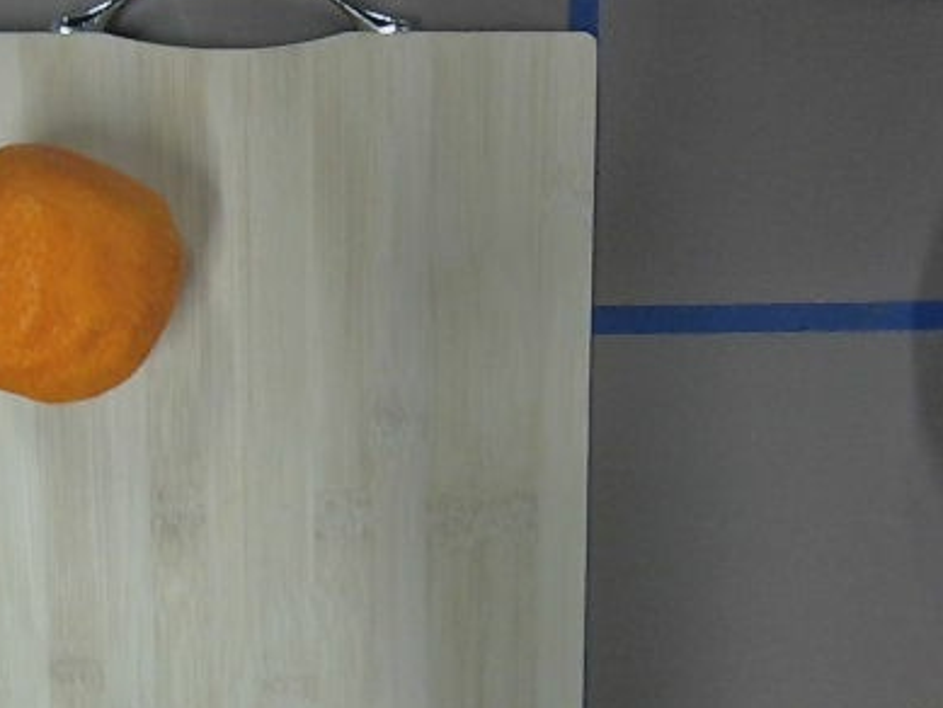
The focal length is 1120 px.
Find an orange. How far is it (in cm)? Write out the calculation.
Location: (59, 260)
Edges: (15, 392), (92, 162)
Apparent size = sqrt((92 - 15)**2 + (392 - 162)**2) = 243 px
Real size ~ 7.0 cm
Distance from the camera = focal length * real size / apparent size = 1120 * 7.0 / 243 = 32.3 cm
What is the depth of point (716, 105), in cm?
37.6
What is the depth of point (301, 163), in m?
0.371
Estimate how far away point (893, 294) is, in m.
0.386
